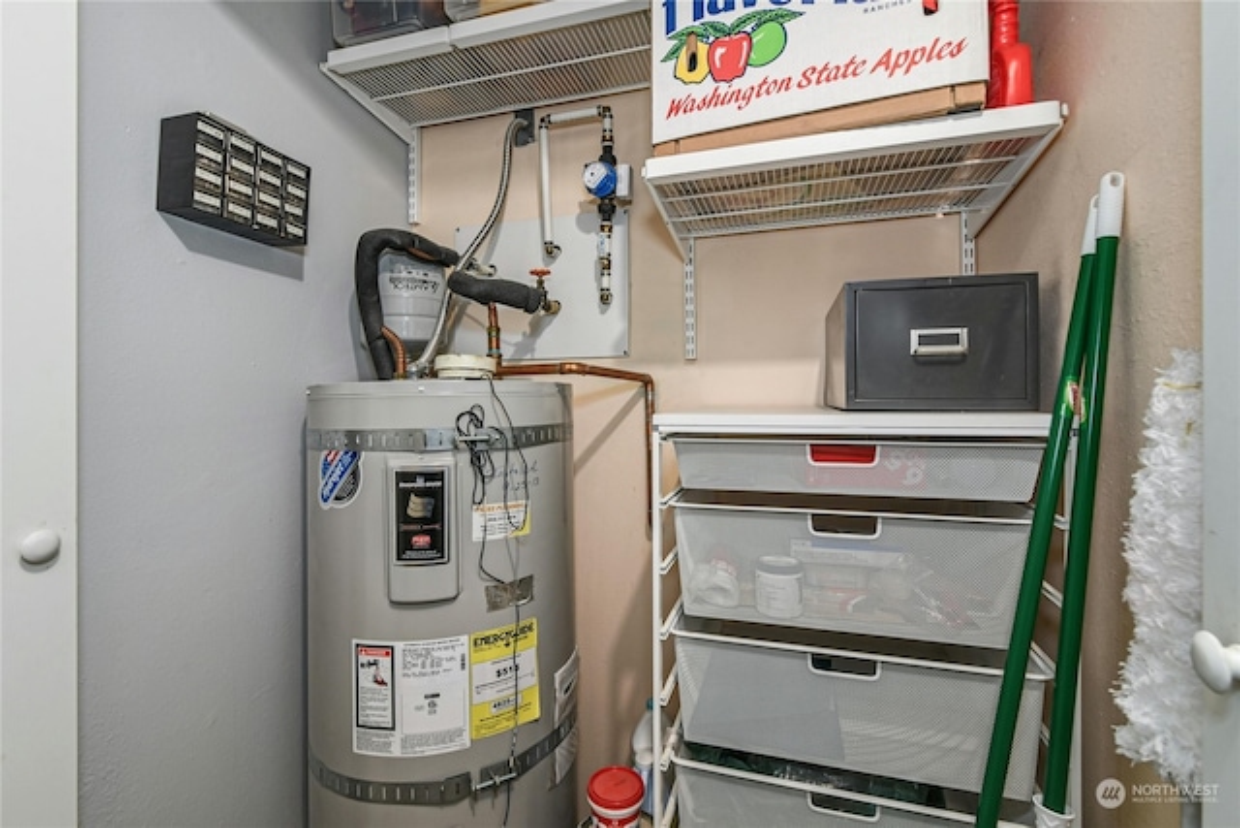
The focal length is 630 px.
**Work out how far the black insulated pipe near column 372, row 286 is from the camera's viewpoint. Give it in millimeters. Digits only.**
1301

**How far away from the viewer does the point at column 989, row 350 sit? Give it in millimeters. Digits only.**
991

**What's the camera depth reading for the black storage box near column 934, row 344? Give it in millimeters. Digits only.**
1018

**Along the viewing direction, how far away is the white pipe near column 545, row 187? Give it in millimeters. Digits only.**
1490

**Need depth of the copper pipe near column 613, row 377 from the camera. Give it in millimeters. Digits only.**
1322

